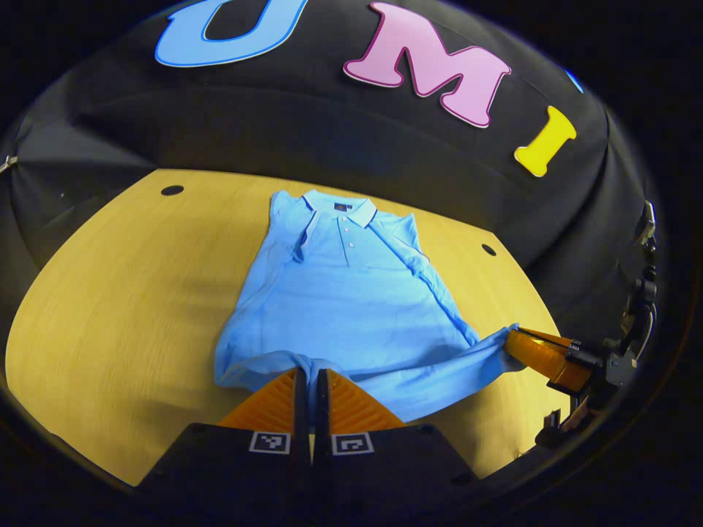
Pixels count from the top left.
At what distance from the camera does the pale wooden table located at column 125, row 293 appear? Report lengths in centimeters. Format: JSON
Answer:
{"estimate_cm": 18.8}
At what distance from the camera does pixel column 486, row 195 appear? Report lengths in centimeters. Format: JSON
Answer:
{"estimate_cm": 59.1}
At what distance from the camera does pixel column 241, row 369 appear? Report lengths in centimeters. Format: JSON
Answer:
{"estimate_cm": 12.7}
At what distance from the camera does pixel column 399, row 426 appear? Report lengths in centimeters. Format: JSON
Answer:
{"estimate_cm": 7.5}
